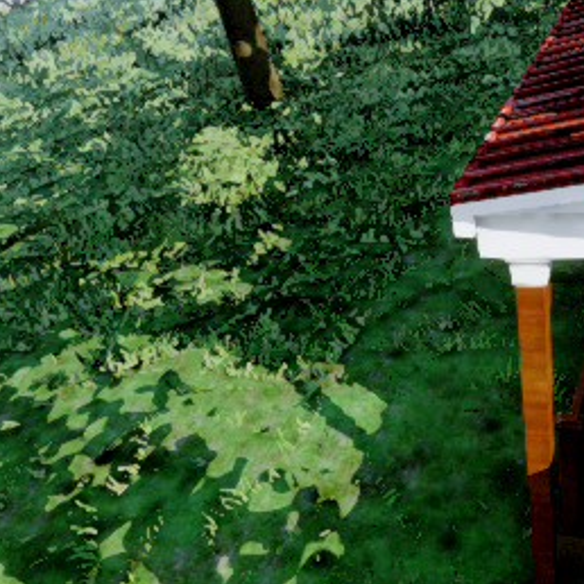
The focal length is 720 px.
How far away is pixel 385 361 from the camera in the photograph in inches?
307

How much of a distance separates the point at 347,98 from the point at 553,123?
42.0 ft

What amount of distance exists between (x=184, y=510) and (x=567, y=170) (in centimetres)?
480

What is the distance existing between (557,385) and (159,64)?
1895 cm

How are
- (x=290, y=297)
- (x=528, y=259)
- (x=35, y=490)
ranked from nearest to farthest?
1. (x=528, y=259)
2. (x=35, y=490)
3. (x=290, y=297)

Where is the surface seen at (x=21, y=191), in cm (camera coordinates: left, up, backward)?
(547, 190, -1606)

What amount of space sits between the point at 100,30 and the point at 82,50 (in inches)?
146

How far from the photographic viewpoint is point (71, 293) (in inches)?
441

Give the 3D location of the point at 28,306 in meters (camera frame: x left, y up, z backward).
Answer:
(3.81, -0.31, -11.13)

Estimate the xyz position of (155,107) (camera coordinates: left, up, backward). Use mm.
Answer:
(3209, 4263, -19031)

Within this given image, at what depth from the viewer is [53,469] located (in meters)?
7.59

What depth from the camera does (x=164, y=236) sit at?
11892 mm

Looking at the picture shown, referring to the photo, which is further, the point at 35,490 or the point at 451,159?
the point at 451,159

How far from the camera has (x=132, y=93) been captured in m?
20.8

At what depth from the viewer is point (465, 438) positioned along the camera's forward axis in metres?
6.44

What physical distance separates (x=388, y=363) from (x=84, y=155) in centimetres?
1128

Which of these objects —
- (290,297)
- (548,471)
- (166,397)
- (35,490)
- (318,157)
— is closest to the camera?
(548,471)

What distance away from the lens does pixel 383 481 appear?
6.22 meters

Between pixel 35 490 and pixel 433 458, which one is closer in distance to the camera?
pixel 433 458

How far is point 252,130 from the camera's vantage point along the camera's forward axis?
1565 cm

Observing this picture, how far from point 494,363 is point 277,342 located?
8.33 feet

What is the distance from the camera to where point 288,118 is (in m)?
16.0

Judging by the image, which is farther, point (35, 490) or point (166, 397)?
point (166, 397)
